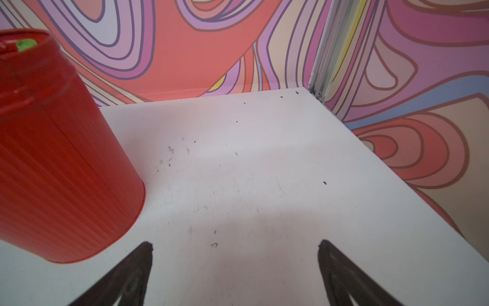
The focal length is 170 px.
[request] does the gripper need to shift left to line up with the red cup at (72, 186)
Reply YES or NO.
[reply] YES
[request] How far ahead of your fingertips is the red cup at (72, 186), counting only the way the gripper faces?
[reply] About 36 millimetres
